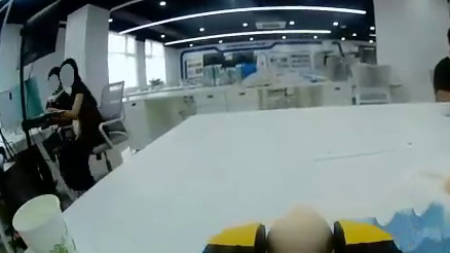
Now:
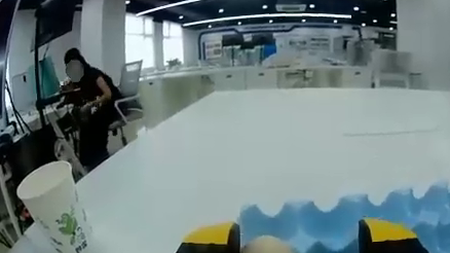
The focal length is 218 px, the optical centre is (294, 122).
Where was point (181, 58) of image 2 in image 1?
[163, 77]
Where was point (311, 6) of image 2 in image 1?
[291, 23]
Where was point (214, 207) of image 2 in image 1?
[193, 236]
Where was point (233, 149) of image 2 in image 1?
[211, 178]
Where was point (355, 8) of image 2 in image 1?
[335, 23]
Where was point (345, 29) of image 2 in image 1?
[325, 44]
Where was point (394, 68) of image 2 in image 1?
[373, 82]
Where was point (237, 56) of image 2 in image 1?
[219, 74]
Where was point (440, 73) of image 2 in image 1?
[419, 84]
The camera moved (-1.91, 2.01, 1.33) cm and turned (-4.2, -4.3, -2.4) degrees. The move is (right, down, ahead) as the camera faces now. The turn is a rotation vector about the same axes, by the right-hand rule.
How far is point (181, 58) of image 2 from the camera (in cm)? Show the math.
Match in image 1: (163, 77)
Lens distortion: too large to triangulate
Depth ≈ 519.1 cm
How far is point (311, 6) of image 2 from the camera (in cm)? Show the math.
Match in image 1: (291, 23)
Lens distortion: too large to triangulate
Depth ≈ 486.2 cm
